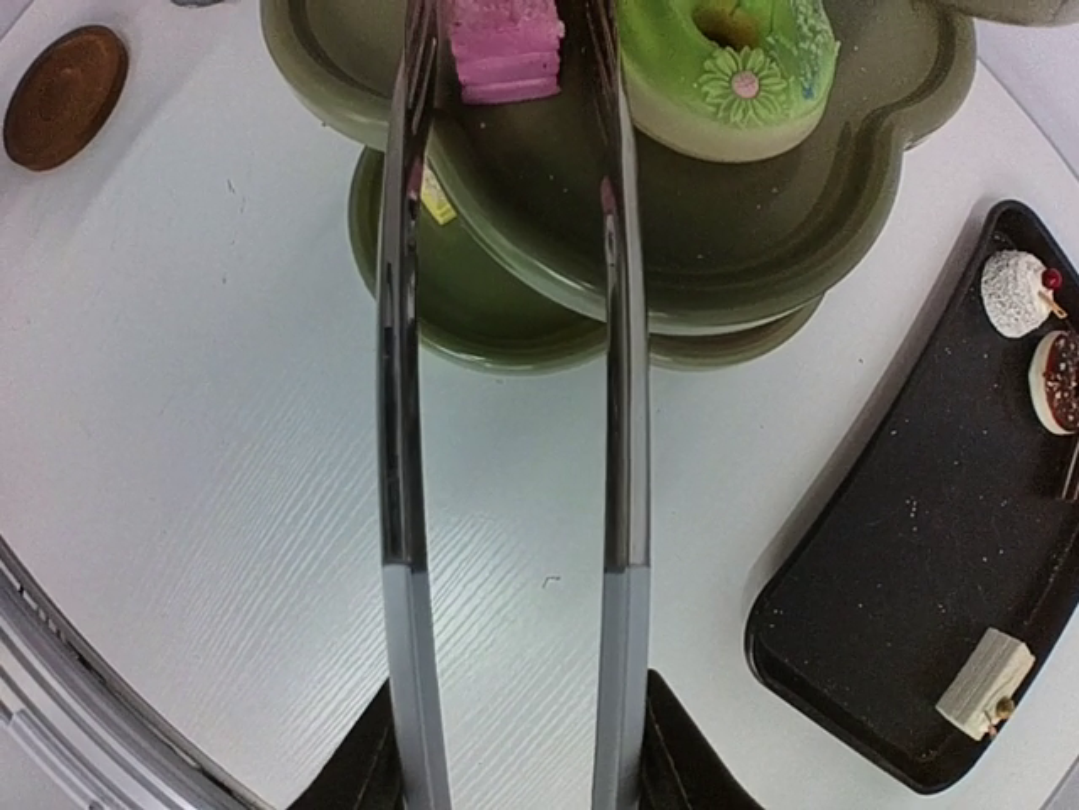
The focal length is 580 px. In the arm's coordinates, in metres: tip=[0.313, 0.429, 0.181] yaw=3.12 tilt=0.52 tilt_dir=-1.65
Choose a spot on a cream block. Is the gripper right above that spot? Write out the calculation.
Cream block: pixel (987, 679)
Where the gripper would land: (512, 535)
Offset right in the image ≈ 0.293 m
Offset up in the image ≈ -0.114 m
Image right, in the arm's axes = (cos(yaw), sin(yaw)) = (cos(3.12), sin(3.12)) = (-1.000, 0.022)
Image up, in the arm's axes = (-sin(yaw), cos(yaw)) = (-0.022, -1.000)
Move = offset right * image right + offset up * image up = 0.293 * (-1.000, 0.022) + (-0.114) * (-0.022, -1.000) = (-0.290, 0.120) m
New position = tip + move = (0.313, 0.429) + (-0.290, 0.120) = (0.023, 0.549) m
Length of the move = sqrt((-0.290)^2 + 0.120^2) = 0.314 m
Lined up (within 0.02 m)? 0.314 >= 0.02, so no
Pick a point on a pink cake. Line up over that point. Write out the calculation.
Pink cake: pixel (503, 48)
Where the gripper would land: (512, 535)
Offset right in the image ≈ -0.002 m
Offset up in the image ≈ 0.139 m
Image right, in the arm's axes = (cos(yaw), sin(yaw)) = (cos(3.12), sin(3.12)) = (-1.000, 0.022)
Image up, in the arm's axes = (-sin(yaw), cos(yaw)) = (-0.022, -1.000)
Move = offset right * image right + offset up * image up = -0.002 * (-1.000, 0.022) + 0.139 * (-0.022, -1.000) = (-0.001, -0.139) m
New position = tip + move = (0.313, 0.429) + (-0.001, -0.139) = (0.312, 0.290) m
Length of the move = sqrt((-0.001)^2 + (-0.139)^2) = 0.139 m
Already lined up (within 0.02 m)? 0.139 >= 0.02, so no
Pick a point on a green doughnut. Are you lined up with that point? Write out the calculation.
Green doughnut: pixel (734, 61)
Where the gripper would land: (512, 535)
Offset right in the image ≈ 0.053 m
Offset up in the image ≈ 0.135 m
Image right, in the arm's axes = (cos(yaw), sin(yaw)) = (cos(3.12), sin(3.12)) = (-1.000, 0.022)
Image up, in the arm's axes = (-sin(yaw), cos(yaw)) = (-0.022, -1.000)
Move = offset right * image right + offset up * image up = 0.053 * (-1.000, 0.022) + 0.135 * (-0.022, -1.000) = (-0.056, -0.134) m
New position = tip + move = (0.313, 0.429) + (-0.056, -0.134) = (0.257, 0.295) m
Length of the move = sqrt((-0.056)^2 + (-0.134)^2) = 0.145 m
Lined up (within 0.02 m)? 0.145 >= 0.02, so no
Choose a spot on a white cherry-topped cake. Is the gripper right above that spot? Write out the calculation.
White cherry-topped cake: pixel (1017, 291)
Where the gripper would land: (512, 535)
Offset right in the image ≈ 0.305 m
Offset up in the image ≈ 0.127 m
Image right, in the arm's axes = (cos(yaw), sin(yaw)) = (cos(3.12), sin(3.12)) = (-1.000, 0.022)
Image up, in the arm's axes = (-sin(yaw), cos(yaw)) = (-0.022, -1.000)
Move = offset right * image right + offset up * image up = 0.305 * (-1.000, 0.022) + 0.127 * (-0.022, -1.000) = (-0.308, -0.120) m
New position = tip + move = (0.313, 0.429) + (-0.308, -0.120) = (0.005, 0.309) m
Length of the move = sqrt((-0.308)^2 + (-0.120)^2) = 0.331 m
Lined up (within 0.02 m)? 0.331 >= 0.02, so no
